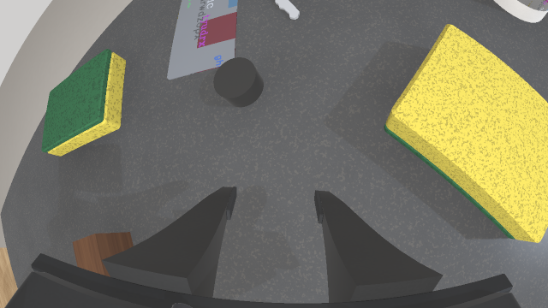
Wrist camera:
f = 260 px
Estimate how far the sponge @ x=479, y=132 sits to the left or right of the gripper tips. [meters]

Right 0.087 meters.

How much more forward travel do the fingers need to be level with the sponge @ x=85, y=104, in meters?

0.073 meters.

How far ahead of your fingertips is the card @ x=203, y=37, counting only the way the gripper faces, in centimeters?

10.3 centimeters.

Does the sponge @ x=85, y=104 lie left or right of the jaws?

Left.

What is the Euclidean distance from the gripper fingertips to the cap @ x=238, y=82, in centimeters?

6.8 centimeters.

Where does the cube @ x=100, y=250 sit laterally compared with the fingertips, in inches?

Left 4.2 inches.

